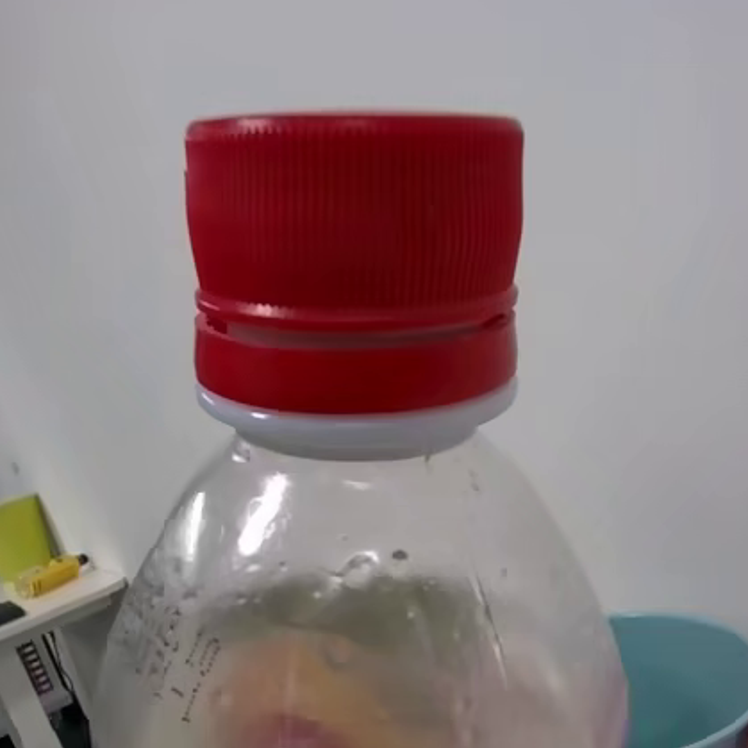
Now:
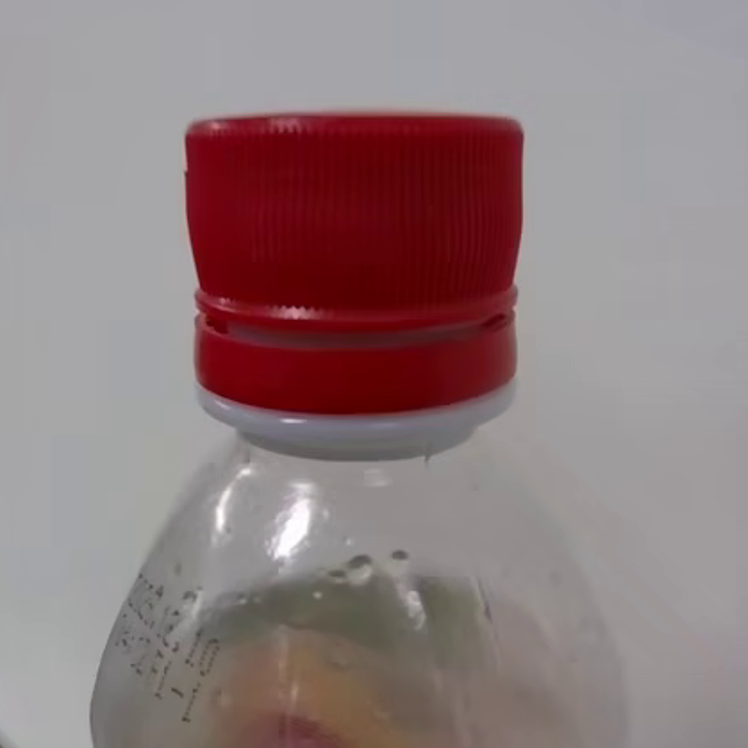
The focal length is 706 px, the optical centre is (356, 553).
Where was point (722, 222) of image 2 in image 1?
out of view
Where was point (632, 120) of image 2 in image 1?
out of view
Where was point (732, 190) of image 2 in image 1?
out of view
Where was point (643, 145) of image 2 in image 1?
out of view
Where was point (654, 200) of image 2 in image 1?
out of view
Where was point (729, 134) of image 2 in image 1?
out of view
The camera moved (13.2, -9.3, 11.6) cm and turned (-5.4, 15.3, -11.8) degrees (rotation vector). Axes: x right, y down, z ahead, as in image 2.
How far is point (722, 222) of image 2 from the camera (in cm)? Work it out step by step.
Match in image 1: out of view, so can't triangulate
Estimated depth ≈ 20.8 cm
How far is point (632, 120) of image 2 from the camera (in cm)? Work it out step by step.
Match in image 1: out of view, so can't triangulate
Estimated depth ≈ 21.2 cm
